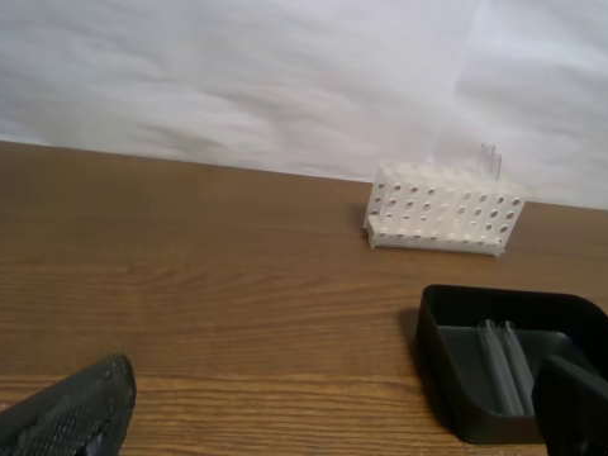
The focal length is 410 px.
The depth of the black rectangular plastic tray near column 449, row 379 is 30 centimeters.
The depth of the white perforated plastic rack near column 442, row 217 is 49 centimeters.
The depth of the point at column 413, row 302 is 42 centimeters.
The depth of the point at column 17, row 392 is 28 centimeters.
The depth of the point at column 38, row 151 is 58 centimeters.
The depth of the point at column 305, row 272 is 43 centimeters.
